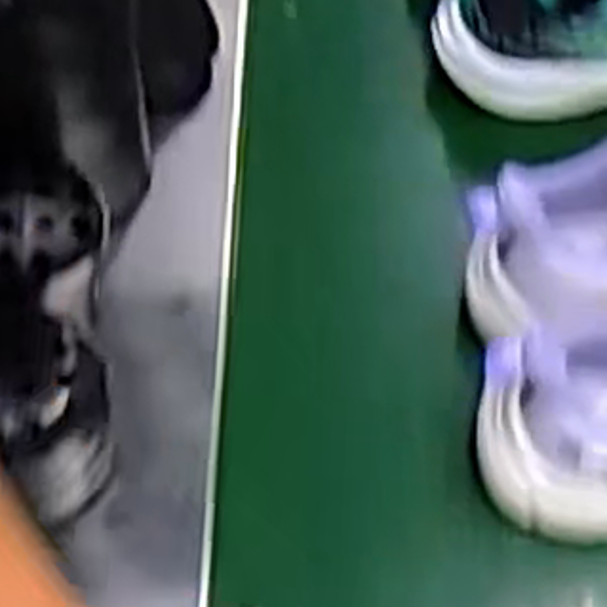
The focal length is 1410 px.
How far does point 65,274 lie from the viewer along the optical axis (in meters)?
0.584

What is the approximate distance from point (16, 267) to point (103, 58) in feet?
0.379

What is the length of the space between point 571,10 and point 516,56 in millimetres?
41

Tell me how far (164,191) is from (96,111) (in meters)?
0.111

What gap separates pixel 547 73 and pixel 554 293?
0.153m

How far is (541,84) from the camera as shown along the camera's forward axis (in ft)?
2.451

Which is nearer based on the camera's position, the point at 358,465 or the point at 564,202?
the point at 564,202

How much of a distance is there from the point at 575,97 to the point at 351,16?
164 millimetres

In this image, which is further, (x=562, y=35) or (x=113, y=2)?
(x=562, y=35)

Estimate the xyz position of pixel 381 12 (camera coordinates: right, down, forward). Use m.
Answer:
(0.046, -0.173, 0.832)

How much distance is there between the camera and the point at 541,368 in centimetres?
58.2

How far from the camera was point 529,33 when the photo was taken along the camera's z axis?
2.424ft

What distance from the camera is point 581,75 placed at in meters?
0.738

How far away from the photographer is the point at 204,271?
78.7 centimetres

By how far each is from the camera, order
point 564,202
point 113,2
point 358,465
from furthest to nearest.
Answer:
point 358,465, point 564,202, point 113,2

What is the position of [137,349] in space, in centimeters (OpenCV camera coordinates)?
(-9.1, 2.5, 79.2)

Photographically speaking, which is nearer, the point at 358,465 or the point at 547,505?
the point at 547,505

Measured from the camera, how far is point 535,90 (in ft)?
2.454

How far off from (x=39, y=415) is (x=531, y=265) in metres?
0.241

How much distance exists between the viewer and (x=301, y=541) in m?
0.894

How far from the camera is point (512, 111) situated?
761mm

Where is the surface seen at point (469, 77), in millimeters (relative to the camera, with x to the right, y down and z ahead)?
(90, -123, 759)

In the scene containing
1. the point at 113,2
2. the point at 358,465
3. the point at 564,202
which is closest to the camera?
the point at 113,2
